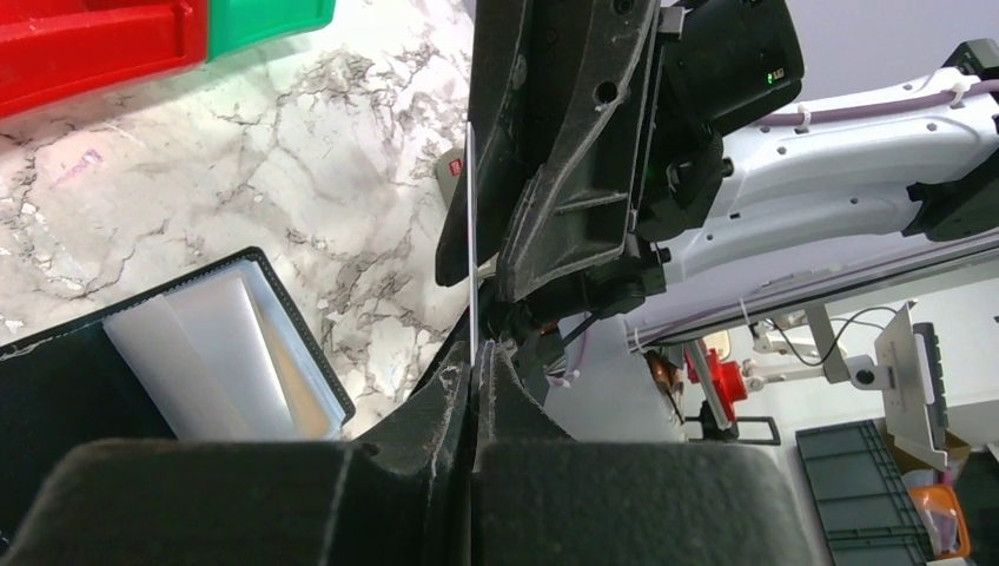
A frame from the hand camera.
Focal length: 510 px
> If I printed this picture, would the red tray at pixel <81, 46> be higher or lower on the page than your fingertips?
Higher
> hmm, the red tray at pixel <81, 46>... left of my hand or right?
Left
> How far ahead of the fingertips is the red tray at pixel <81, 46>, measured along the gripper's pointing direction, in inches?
3.9 in
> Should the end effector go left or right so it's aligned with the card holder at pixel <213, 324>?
Left
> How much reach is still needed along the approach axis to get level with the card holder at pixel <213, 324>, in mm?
17 mm
